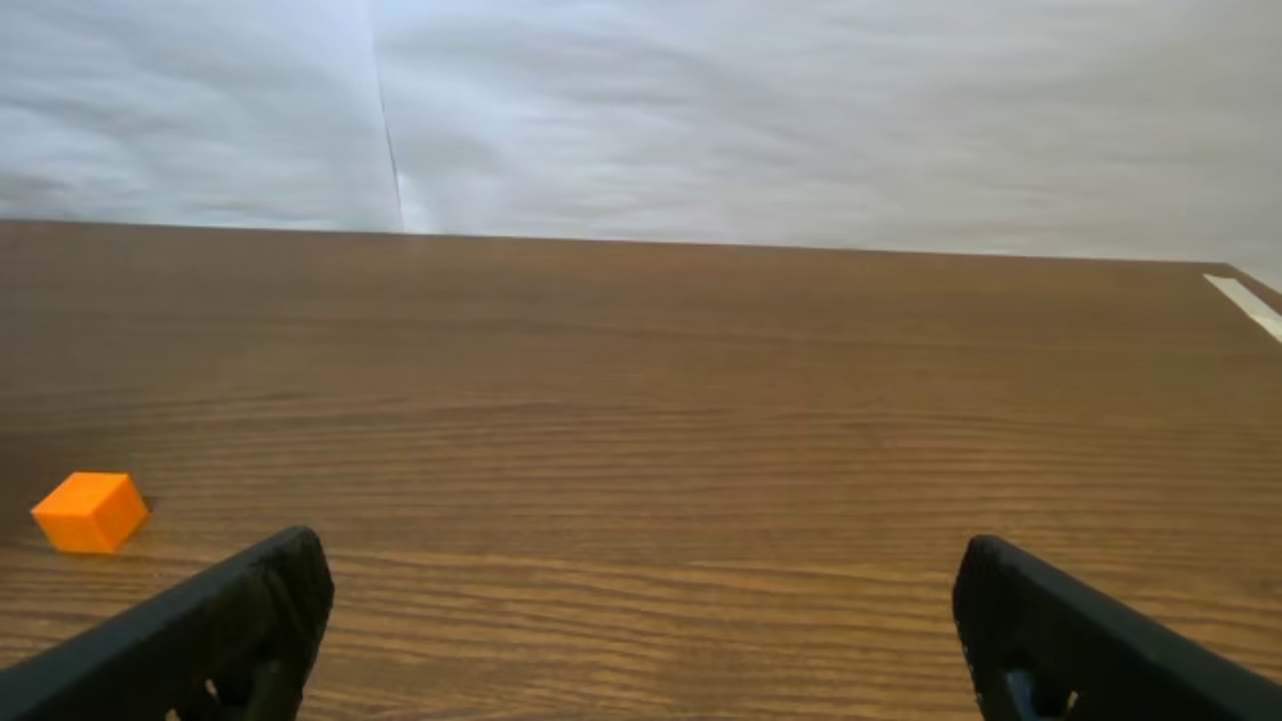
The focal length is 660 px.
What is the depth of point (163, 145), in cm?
59.4
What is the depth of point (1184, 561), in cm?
32.3
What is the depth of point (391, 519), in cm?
32.9
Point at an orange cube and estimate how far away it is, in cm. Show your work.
Location: (91, 513)
Edges: (66, 481), (119, 544)
Apparent span = sqrt((119 - 66)^2 + (544 - 481)^2) = 82 px
True span: about 3.9 cm
Depth = focal length * true span / apparent span = 660 * 3.9 / 82 = 31.4 cm
